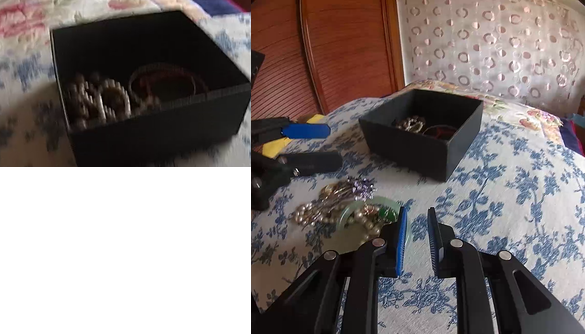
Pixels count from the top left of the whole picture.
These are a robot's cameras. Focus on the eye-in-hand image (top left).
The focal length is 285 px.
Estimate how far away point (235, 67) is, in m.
0.202
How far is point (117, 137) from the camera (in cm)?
16.9
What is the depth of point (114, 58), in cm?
26.7
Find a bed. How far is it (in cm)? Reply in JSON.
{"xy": [24, 14], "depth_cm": 100.6}
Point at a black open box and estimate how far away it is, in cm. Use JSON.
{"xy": [154, 133], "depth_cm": 17.9}
